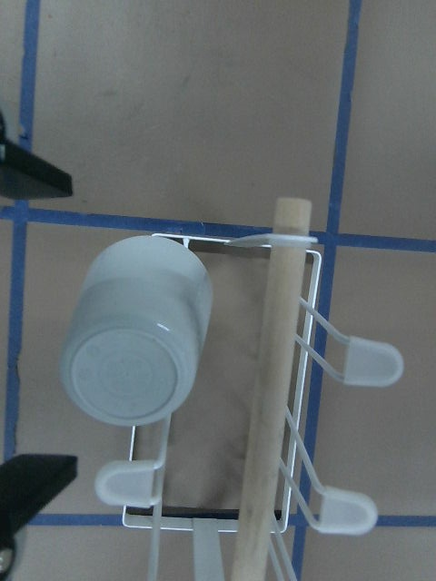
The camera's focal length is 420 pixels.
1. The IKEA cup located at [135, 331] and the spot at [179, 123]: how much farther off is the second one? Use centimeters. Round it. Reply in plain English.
The spot at [179, 123] sits 15 cm further back.
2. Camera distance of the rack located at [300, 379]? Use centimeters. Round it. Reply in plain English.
Depth: 33 cm.
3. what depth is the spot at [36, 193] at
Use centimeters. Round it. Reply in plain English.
I'd estimate 14 cm.
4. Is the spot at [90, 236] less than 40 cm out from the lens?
yes
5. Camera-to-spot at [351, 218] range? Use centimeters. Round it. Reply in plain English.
33 cm from the camera.
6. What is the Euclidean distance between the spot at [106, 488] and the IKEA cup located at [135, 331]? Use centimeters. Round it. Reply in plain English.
Best guess: 7 cm.
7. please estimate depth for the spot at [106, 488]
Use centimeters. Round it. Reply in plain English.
Around 17 cm.
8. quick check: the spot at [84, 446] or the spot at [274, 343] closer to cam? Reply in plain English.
The spot at [274, 343] is nearer the lens.
